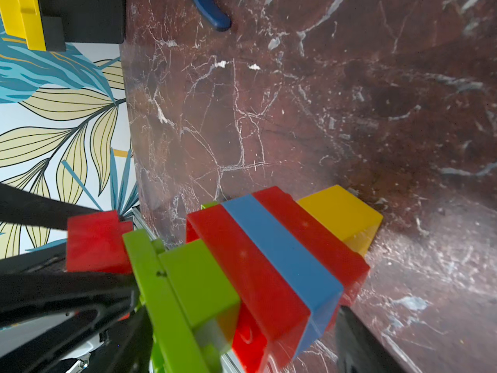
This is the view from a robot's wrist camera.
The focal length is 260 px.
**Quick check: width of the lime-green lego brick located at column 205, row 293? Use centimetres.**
Around 1.9 centimetres across.

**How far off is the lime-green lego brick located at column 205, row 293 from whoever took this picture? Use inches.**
The lime-green lego brick located at column 205, row 293 sits about 3.6 inches away.

